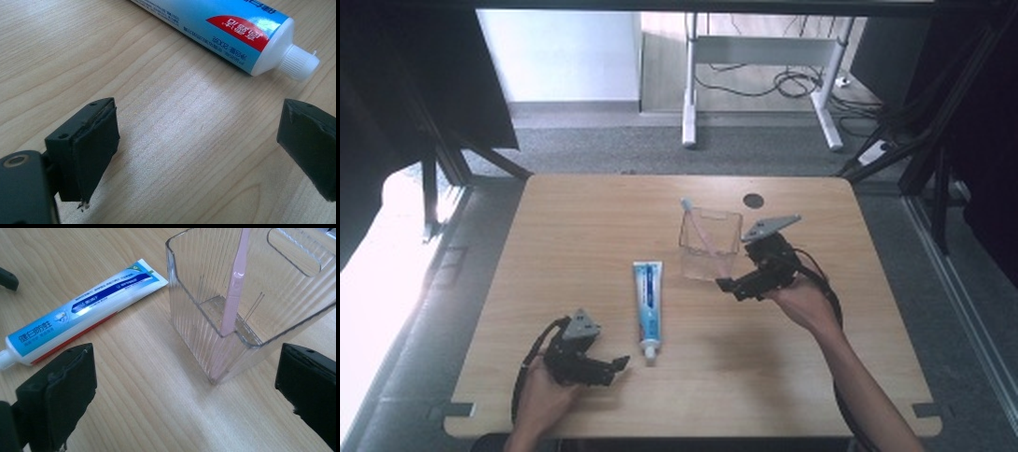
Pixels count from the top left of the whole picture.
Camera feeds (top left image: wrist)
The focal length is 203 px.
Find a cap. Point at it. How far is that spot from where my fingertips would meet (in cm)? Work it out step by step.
Where the fingertips would meet: pixel (203, 115), depth: about 11.2 cm
Cap: pixel (299, 63), depth: about 11.2 cm
Ahead = object depth - fingertip depth = 11.2 - 11.2 = 0.0 cm
Right of the fingertips: about 5.3 cm
Down from the fingertips: about -2.9 cm
Total distance = sqrt(ahead^2 + right^2 + down^2) = sqrt(0.0^2 + 5.3^2 + (-2.9)^2) = 6.0 cm
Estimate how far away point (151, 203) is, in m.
0.098
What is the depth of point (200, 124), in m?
0.118
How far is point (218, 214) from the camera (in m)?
0.098
